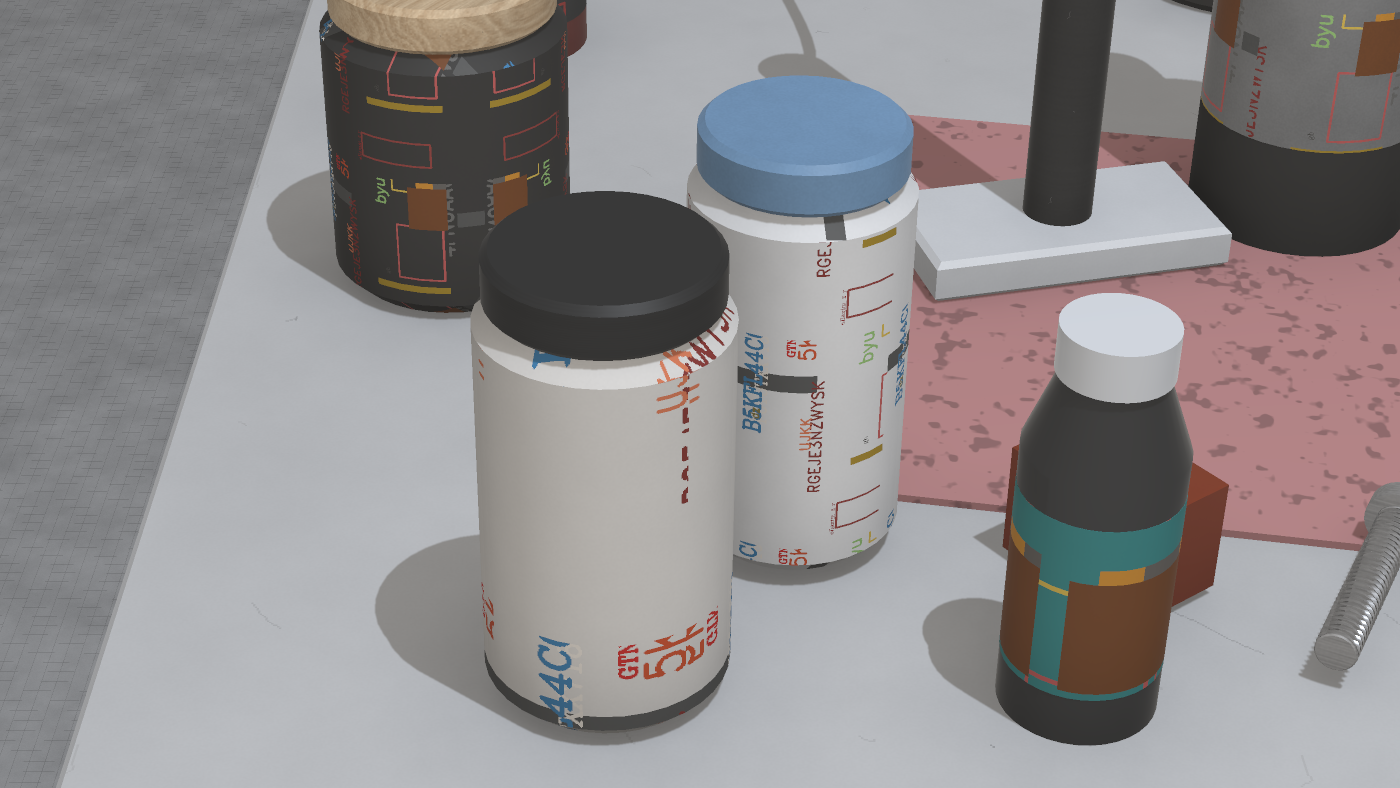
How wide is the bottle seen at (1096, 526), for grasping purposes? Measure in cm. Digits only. 4.2
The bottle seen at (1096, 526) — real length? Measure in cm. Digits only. 12.0
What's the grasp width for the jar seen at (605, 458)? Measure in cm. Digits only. 6.4
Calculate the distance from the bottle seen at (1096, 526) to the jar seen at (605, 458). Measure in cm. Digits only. 12.1
